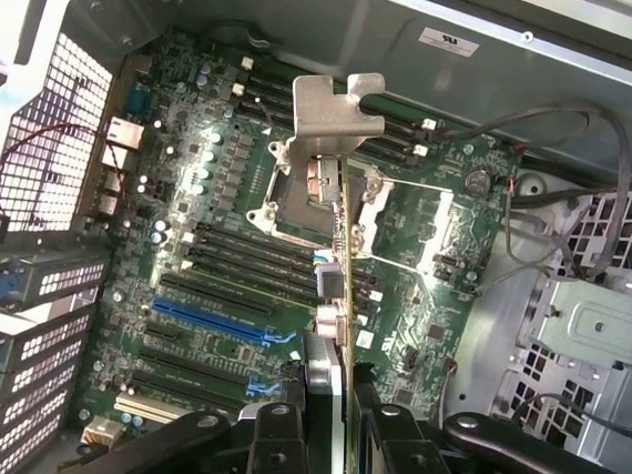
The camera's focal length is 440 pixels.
[request] Checking: how far is the CPU socket seen at (291, 182) from my camera right now? A rough figure will do. Don't use digits.
[reply] Three hundred forty millimetres.
[request] Are the camera and the motherboard seen at (204, 200) more than 140 millimetres apart? True or false?
[reply] True.
[request] For this image, determine the depth of the spot at pixel (165, 269). A rough figure will do. Don't use digits.
[reply] Three hundred thirty-eight millimetres.
[request] Work out how far the spot at pixel (176, 295) is from the camera's viewpoint. A rough figure will do. Don't use digits.
[reply] Three hundred thirty-eight millimetres.
[request] distance from camera to the spot at pixel (420, 335)? A rough figure will do. Don't use digits.
[reply] Three hundred fifty-two millimetres.
[request] Tell me the distance from the camera to the spot at pixel (181, 148). A rough figure will do. Don't use digits.
[reply] Three hundred thirty-six millimetres.
